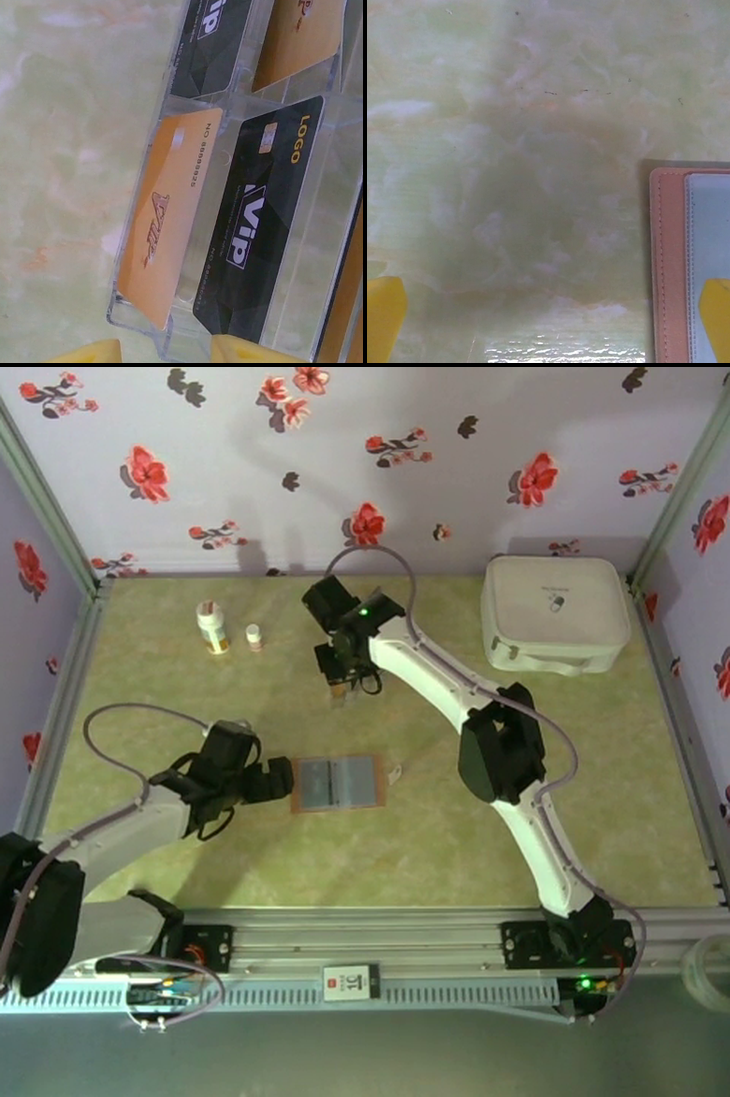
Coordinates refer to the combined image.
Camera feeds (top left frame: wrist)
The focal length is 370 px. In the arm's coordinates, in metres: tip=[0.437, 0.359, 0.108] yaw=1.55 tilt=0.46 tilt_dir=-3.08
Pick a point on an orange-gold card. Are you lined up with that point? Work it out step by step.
Orange-gold card: at (161, 220)
Going straight down, the gripper lands at: (170, 311)
Error right in the image ≈ -0.004 m
Error up in the image ≈ 0.034 m
Image right, in the arm's axes = (cos(yaw), sin(yaw)) = (cos(1.55), sin(1.55)) = (0.021, 1.000)
Image up, in the arm's axes = (-sin(yaw), cos(yaw)) = (-1.000, 0.021)
Move = error right * image right + error up * image up = -0.004 * (0.021, 1.000) + 0.034 * (-1.000, 0.021) = (-0.034, -0.003) m
Target = tip + move = (0.437, 0.359) + (-0.034, -0.003) = (0.403, 0.356) m
Distance to move = sqrt((-0.034)^2 + (-0.003)^2) = 0.034 m
Lined up (within 0.02 m)? 0.034 >= 0.02, so no
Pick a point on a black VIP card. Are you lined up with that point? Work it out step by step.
Black VIP card: at (254, 234)
Going straight down, the gripper lands at: (170, 311)
Error right in the image ≈ 0.029 m
Error up in the image ≈ 0.029 m
Image right, in the arm's axes = (cos(yaw), sin(yaw)) = (cos(1.55), sin(1.55)) = (0.021, 1.000)
Image up, in the arm's axes = (-sin(yaw), cos(yaw)) = (-1.000, 0.021)
Move = error right * image right + error up * image up = 0.029 * (0.021, 1.000) + 0.029 * (-1.000, 0.021) = (-0.028, 0.030) m
Target = tip + move = (0.437, 0.359) + (-0.028, 0.030) = (0.409, 0.389) m
Distance to move = sqrt((-0.028)^2 + 0.030^2) = 0.041 m
Lined up (within 0.02 m)? 0.041 >= 0.02, so no
